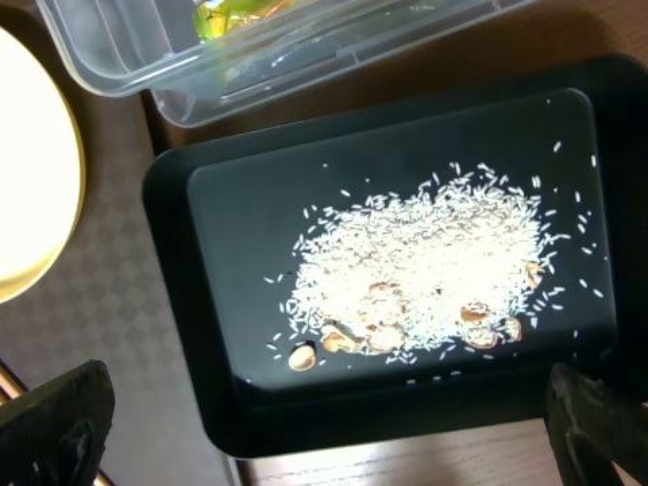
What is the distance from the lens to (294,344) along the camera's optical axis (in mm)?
286

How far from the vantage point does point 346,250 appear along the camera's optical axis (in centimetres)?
27.3

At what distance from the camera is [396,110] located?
24.7 centimetres

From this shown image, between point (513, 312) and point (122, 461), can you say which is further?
point (122, 461)

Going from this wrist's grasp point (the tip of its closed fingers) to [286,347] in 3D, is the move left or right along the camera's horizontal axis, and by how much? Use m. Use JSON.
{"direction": "left", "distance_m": 0.024}

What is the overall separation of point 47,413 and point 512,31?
27.6cm

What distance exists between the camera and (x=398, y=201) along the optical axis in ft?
0.87

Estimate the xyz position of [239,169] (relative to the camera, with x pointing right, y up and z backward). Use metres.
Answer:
(-0.052, 0.045, -0.270)

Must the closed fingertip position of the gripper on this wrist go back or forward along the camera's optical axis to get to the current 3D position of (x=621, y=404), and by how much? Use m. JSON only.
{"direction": "back", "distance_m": 0.023}

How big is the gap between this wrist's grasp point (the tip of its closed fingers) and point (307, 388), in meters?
0.21

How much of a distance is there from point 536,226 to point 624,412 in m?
0.21

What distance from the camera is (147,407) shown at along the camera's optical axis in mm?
302

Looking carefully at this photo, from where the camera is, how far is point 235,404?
293mm

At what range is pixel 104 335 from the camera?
296 millimetres

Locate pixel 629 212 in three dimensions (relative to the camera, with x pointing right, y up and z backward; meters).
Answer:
(0.172, 0.017, -0.245)

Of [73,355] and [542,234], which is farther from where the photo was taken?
[73,355]

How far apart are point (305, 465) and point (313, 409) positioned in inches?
1.84

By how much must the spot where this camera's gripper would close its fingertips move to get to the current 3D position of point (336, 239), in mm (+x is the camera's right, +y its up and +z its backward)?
(8, 37, -177)

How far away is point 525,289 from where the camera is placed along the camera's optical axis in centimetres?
26.9

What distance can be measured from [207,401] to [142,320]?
0.233 feet

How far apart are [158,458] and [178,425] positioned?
0.100 feet

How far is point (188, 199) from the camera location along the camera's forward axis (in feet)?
0.90

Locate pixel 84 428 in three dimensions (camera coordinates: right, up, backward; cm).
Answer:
(-4.8, -3.7, -8.7)

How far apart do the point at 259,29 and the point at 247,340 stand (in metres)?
0.19
